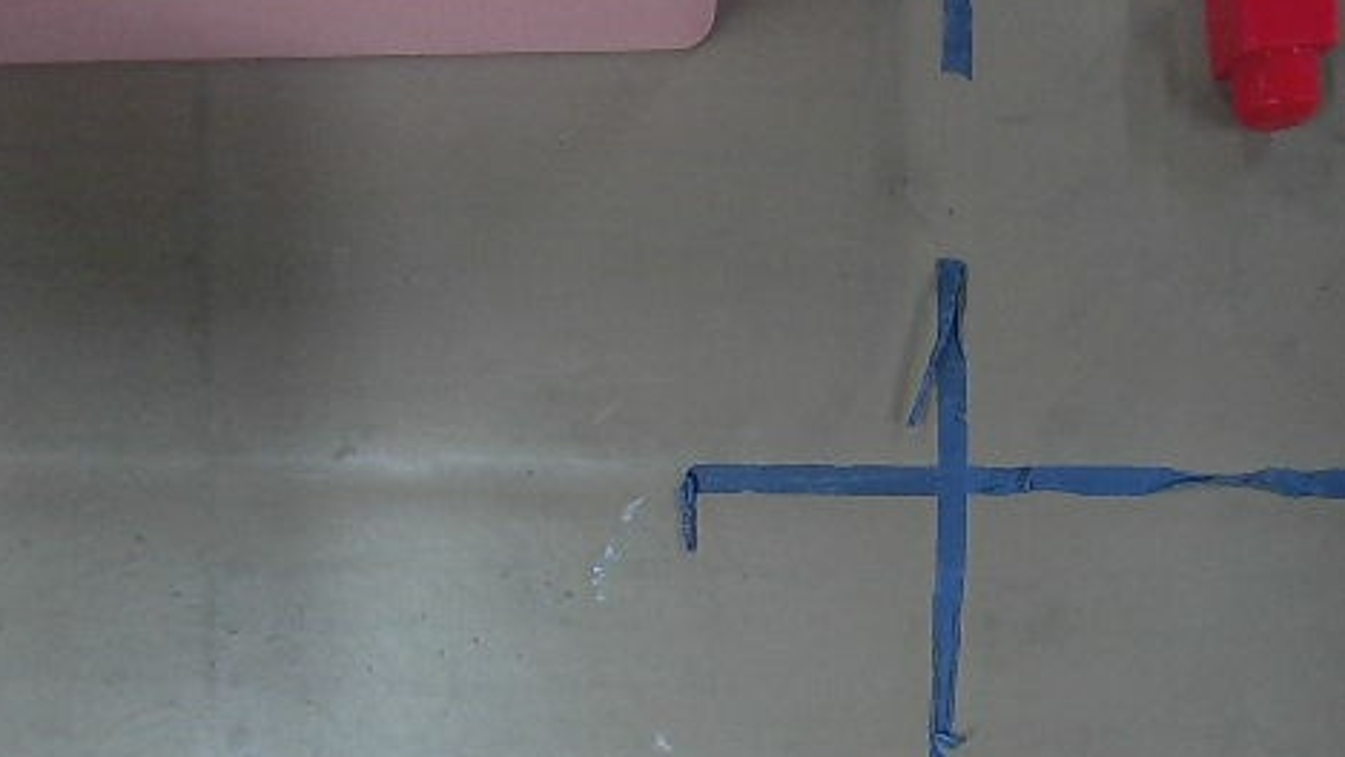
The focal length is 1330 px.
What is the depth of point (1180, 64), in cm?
43.7
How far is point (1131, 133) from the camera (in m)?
0.439
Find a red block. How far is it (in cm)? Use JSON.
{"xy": [1271, 18], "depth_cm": 40.6}
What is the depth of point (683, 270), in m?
0.444
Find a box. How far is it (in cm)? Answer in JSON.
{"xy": [279, 7], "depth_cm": 37.3}
